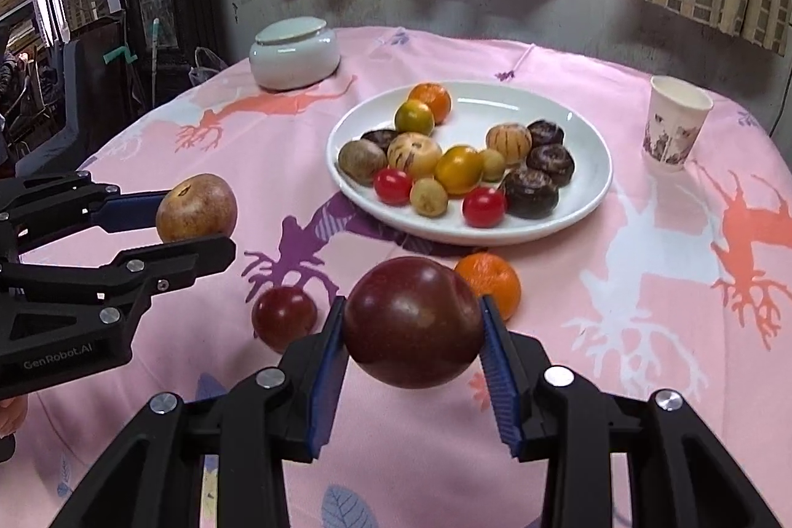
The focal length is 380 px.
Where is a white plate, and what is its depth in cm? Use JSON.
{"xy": [481, 107], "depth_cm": 41.0}
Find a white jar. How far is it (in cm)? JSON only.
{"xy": [293, 54], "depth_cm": 46.6}
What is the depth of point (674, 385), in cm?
17.2
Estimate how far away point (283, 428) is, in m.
0.062
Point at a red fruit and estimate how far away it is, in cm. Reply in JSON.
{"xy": [484, 206], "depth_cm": 26.5}
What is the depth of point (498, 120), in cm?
39.4
